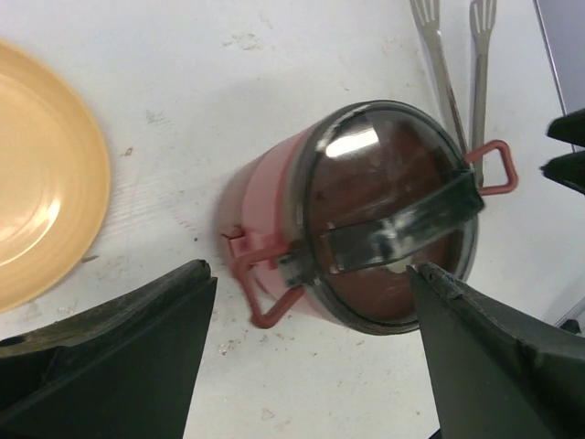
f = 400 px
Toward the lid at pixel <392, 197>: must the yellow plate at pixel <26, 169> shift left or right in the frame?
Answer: right
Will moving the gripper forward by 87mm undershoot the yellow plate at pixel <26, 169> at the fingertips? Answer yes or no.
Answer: yes
